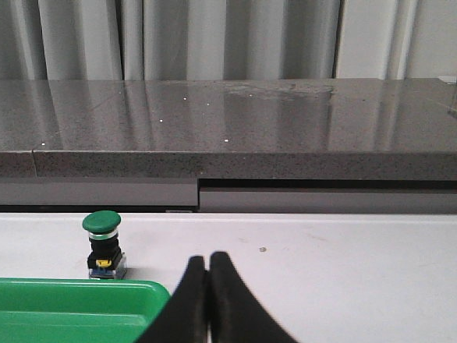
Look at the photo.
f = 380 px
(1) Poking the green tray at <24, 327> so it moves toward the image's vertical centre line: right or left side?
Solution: left
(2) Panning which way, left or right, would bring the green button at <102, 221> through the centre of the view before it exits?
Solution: left
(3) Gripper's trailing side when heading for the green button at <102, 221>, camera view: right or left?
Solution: right
